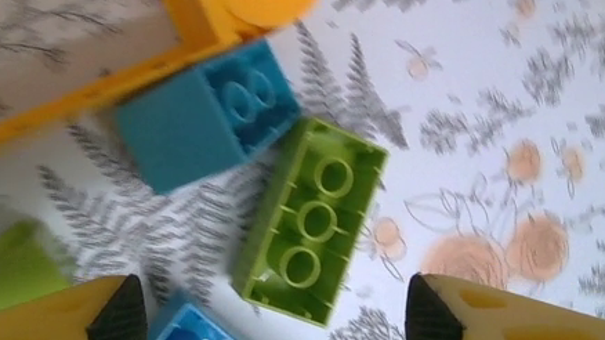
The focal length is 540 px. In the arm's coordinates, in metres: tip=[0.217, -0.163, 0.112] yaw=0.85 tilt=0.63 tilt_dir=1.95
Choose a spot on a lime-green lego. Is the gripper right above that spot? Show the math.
Lime-green lego: at (312, 220)
Going straight down, the gripper lands at: (185, 228)
Error right in the image: about 0.041 m
Error up in the image: about 0.003 m
Image right, in the arm's axes = (cos(yaw), sin(yaw)) = (cos(0.85), sin(0.85)) = (0.660, 0.751)
Image up, in the arm's axes = (-sin(yaw), cos(yaw)) = (-0.751, 0.660)
Move = error right * image right + error up * image up = 0.041 * (0.660, 0.751) + 0.003 * (-0.751, 0.660) = (0.025, 0.033) m
Goal = tip + move = (0.217, -0.163) + (0.025, 0.033) = (0.242, -0.130) m
Distance to move = sqrt(0.025^2 + 0.033^2) = 0.041 m
Lined up (within 0.02 m)? 0.041 >= 0.02, so no
